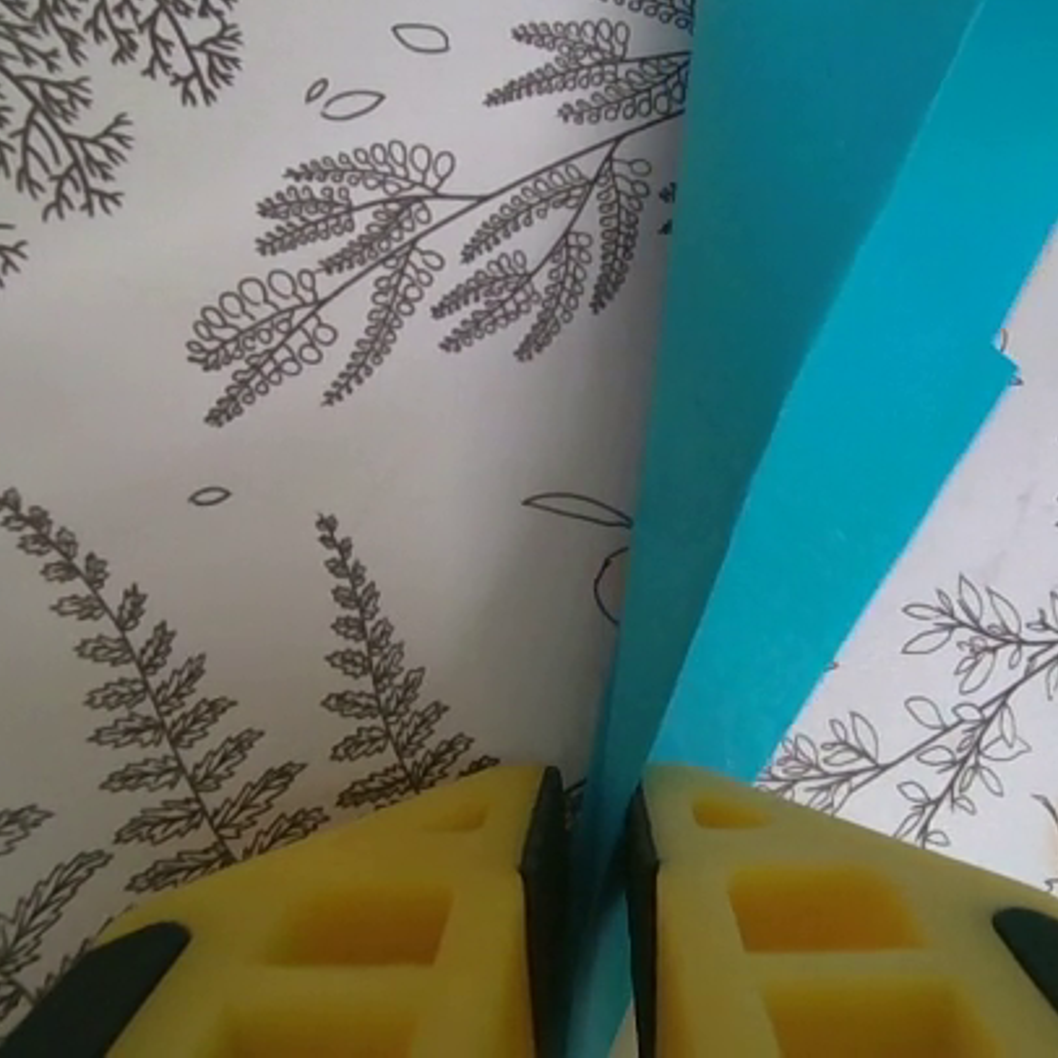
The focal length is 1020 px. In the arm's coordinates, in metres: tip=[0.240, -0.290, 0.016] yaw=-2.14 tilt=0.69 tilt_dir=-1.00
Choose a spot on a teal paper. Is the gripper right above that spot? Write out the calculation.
Teal paper: pixel (757, 587)
Spot straight below the gripper: (588, 804)
Error right in the image ≈ 0.018 m
Error up in the image ≈ 0.020 m
Image right, in the arm's axes = (cos(yaw), sin(yaw)) = (cos(-2.14), sin(-2.14)) = (-0.539, -0.842)
Image up, in the arm's axes = (-sin(yaw), cos(yaw)) = (0.842, -0.539)
Move = error right × image right + error up × image up = 0.018 × (-0.539, -0.842) + 0.020 × (0.842, -0.539) = (0.007, -0.026) m
Goal = tip + move = (0.240, -0.290) + (0.007, -0.026) = (0.247, -0.316) m
Length of the move = √(0.007² + (-0.026)²) = 0.027 m
Lined up (within 0.02 m)? 0.027 ≥ 0.02, so no
